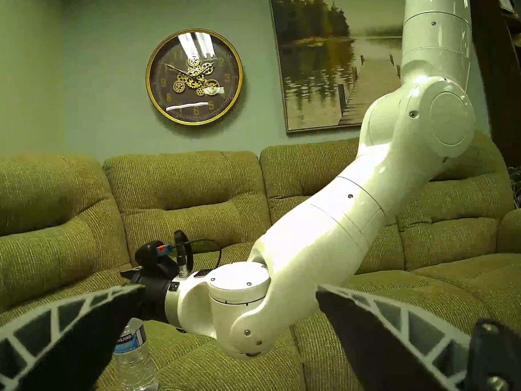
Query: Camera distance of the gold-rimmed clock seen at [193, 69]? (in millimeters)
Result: Approximately 1641 millimeters.
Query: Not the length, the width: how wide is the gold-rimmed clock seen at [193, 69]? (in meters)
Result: Approximately 0.593 meters.
